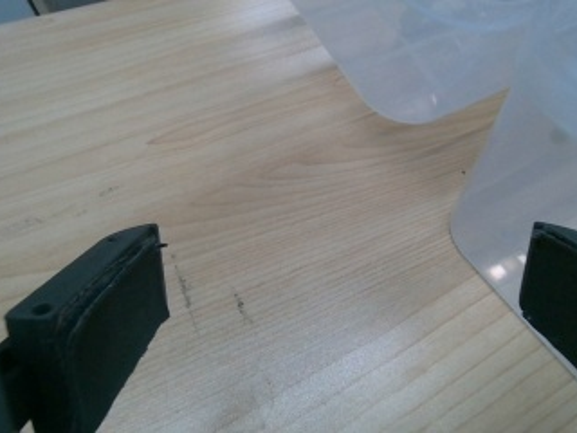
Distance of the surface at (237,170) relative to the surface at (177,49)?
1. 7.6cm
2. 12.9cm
2. 12.9cm

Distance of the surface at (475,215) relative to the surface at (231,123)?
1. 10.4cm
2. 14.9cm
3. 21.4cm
2. 14.9cm

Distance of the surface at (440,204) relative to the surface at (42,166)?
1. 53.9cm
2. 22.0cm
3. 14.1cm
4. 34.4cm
2. 22.0cm

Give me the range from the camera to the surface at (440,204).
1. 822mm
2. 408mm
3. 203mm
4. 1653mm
3. 203mm

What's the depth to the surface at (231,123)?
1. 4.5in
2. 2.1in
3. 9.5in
3. 9.5in

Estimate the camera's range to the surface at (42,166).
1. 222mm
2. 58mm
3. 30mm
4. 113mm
1. 222mm

